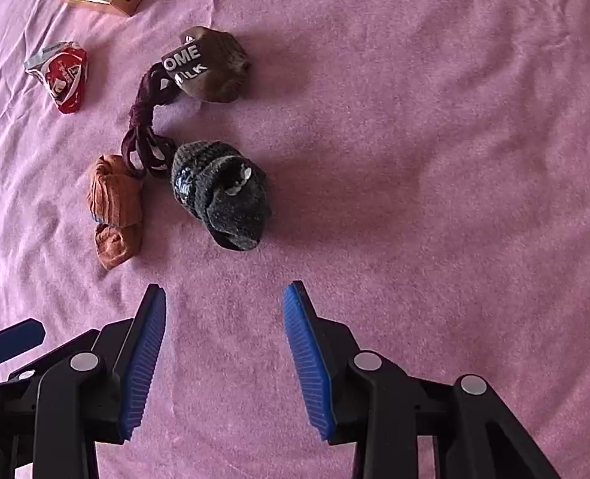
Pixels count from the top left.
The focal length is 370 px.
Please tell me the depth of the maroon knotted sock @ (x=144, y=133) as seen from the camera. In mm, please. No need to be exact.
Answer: 257
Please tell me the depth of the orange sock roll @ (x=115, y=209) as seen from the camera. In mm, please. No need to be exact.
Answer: 254
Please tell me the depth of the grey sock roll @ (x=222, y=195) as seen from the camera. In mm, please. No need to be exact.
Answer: 212
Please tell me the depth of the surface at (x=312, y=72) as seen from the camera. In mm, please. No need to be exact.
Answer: 254
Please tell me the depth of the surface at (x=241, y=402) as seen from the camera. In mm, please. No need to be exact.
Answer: 252
